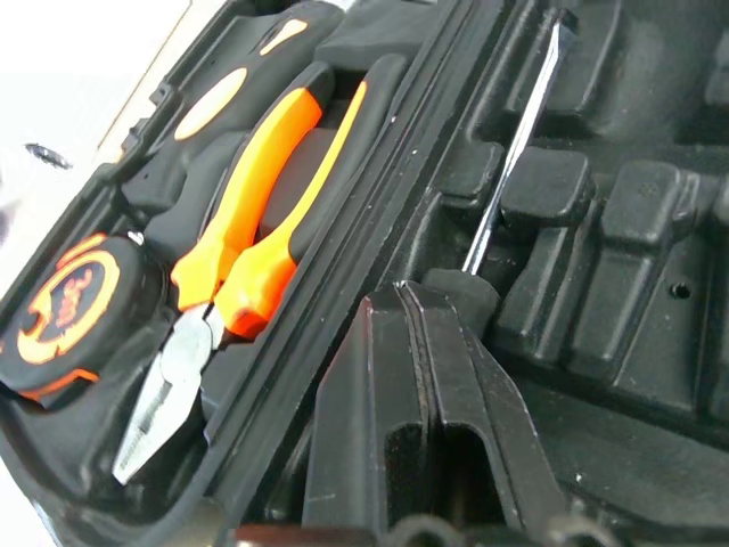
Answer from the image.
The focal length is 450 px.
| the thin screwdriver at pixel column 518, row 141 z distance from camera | 5 inches |
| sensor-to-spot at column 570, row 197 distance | 4 inches |
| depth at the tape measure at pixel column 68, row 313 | 6 inches |
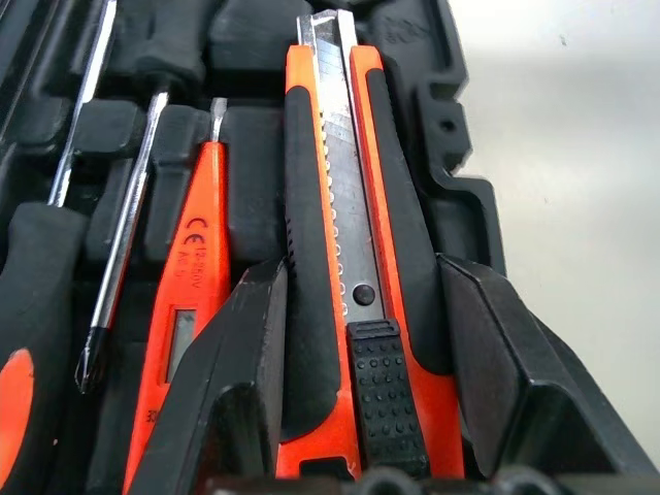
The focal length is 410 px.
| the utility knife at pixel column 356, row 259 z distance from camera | 4 inches |
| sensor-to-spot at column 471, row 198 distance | 4 inches |
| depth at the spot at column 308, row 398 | 3 inches |
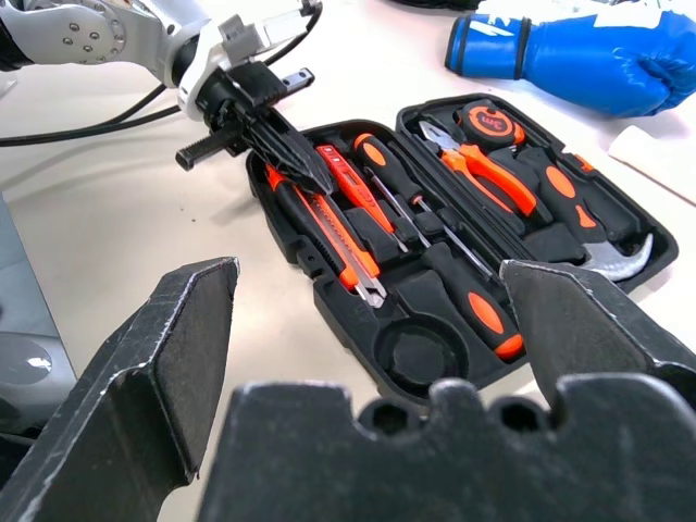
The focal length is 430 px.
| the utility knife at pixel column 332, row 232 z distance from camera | 12 inches |
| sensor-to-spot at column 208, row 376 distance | 3 inches |
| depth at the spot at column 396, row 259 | 12 inches |
